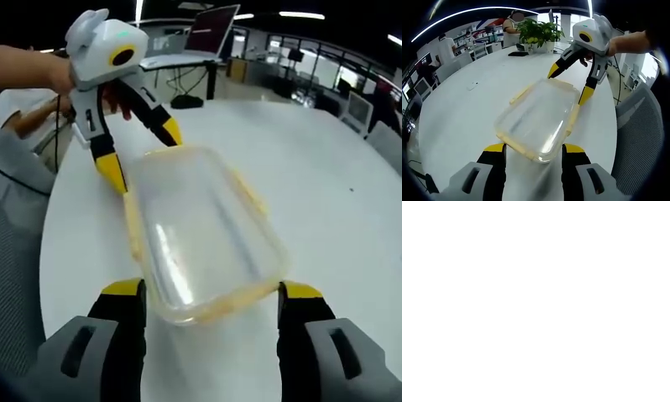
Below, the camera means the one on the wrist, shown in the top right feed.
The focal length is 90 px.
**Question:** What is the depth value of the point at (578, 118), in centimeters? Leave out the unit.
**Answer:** 21.5

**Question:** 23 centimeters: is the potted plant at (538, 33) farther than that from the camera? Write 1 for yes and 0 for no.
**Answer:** 1

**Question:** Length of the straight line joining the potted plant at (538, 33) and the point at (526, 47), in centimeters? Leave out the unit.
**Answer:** 19.8

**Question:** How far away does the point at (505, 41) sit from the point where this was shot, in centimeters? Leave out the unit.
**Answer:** 132.5

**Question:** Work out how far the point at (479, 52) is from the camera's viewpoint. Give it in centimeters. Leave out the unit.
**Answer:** 216.5

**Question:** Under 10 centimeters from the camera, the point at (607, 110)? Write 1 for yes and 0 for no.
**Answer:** 0

